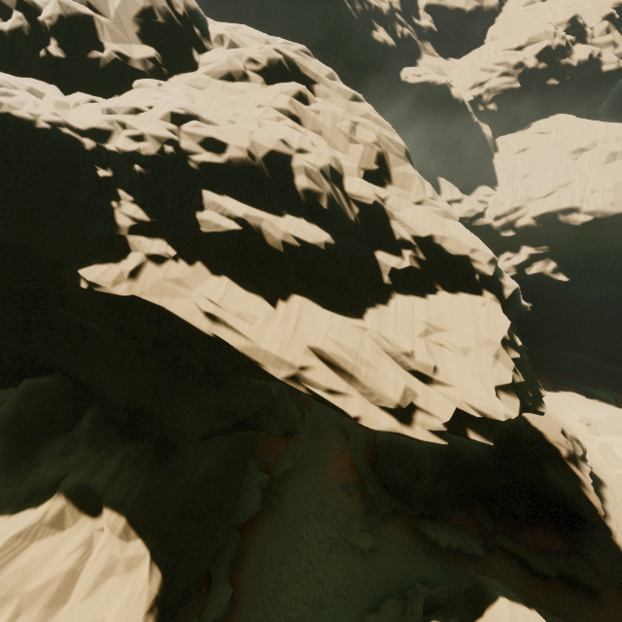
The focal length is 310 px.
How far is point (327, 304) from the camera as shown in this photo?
13.2 meters

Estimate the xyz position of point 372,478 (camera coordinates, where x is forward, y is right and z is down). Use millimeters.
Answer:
(24266, 4815, 13081)

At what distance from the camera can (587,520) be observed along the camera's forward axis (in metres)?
21.0

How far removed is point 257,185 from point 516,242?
174 ft

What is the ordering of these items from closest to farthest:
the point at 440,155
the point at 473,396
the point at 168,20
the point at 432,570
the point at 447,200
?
the point at 473,396, the point at 168,20, the point at 432,570, the point at 447,200, the point at 440,155

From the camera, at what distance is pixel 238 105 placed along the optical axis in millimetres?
16000

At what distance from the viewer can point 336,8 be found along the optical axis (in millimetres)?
49219

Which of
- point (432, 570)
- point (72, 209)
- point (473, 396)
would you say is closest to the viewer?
point (473, 396)

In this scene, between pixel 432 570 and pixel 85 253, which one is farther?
pixel 432 570

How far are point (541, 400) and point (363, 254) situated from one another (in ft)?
36.1

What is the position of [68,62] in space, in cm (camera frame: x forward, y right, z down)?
(1549, -1208, -1237)

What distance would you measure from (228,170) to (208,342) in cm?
730

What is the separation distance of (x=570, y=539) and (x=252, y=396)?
25.8 m

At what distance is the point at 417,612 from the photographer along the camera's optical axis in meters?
16.2

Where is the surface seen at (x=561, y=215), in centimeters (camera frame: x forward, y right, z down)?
(4703, 3785, -1448)

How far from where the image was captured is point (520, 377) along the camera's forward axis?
1390cm

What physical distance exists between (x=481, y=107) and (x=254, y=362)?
66674 mm

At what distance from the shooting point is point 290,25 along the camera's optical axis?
49594 millimetres

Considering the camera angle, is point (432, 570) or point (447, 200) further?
point (447, 200)

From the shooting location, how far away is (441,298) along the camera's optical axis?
599 inches

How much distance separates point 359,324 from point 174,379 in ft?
30.5

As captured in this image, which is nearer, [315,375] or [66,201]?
[315,375]

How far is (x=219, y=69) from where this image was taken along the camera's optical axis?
55.8ft
